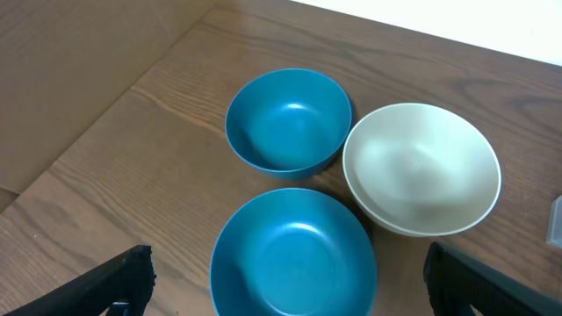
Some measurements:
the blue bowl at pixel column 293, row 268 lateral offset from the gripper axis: 1.3 centimeters right
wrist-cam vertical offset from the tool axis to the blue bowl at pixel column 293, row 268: 19.4 centimeters down
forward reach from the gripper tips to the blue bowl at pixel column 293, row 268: 17.6 centimeters
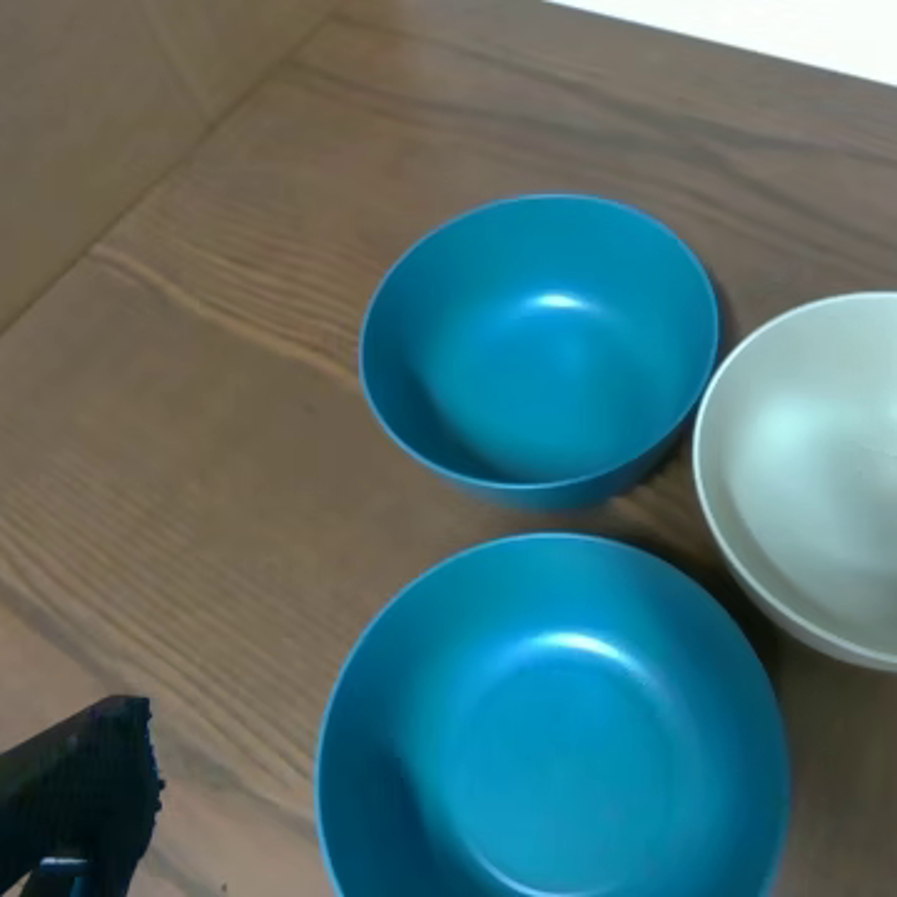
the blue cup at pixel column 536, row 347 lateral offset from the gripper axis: 0.7 centimeters right
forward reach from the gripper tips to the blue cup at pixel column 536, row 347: 36.0 centimeters
